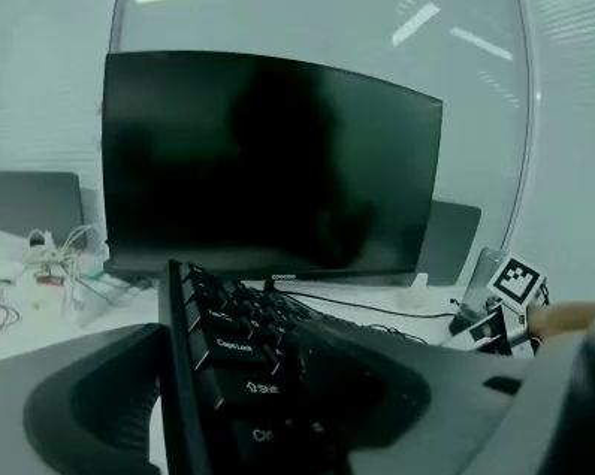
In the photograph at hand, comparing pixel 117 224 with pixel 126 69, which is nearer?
pixel 126 69

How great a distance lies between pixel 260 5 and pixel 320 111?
35.1 centimetres

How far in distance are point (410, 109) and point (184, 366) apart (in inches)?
19.11

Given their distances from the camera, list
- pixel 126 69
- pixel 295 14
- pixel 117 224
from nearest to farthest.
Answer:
pixel 126 69
pixel 117 224
pixel 295 14

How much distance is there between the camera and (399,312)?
1.730 ft

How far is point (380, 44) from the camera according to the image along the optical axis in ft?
1.435

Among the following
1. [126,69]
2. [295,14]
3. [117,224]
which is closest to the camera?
[126,69]

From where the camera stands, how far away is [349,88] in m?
0.327

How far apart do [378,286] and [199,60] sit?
641 millimetres

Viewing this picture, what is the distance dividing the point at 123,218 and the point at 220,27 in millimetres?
480

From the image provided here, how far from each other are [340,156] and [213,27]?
1.394 feet

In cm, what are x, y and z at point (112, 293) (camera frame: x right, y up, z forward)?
(-37.3, -12.9, 36.5)

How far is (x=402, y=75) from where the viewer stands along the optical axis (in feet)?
1.553

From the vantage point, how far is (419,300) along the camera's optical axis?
577 mm

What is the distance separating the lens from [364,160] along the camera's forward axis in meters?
0.377

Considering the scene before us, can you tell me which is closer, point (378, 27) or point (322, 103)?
point (322, 103)

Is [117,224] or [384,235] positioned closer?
[117,224]

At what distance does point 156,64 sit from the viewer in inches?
8.67

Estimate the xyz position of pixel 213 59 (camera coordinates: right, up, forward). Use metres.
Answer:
(-0.106, 0.254, 0.246)

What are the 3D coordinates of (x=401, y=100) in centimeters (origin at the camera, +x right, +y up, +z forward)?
(19.8, 23.7, 36.5)

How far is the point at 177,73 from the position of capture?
0.236 meters

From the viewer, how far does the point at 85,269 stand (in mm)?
367

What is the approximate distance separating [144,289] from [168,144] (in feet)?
1.152
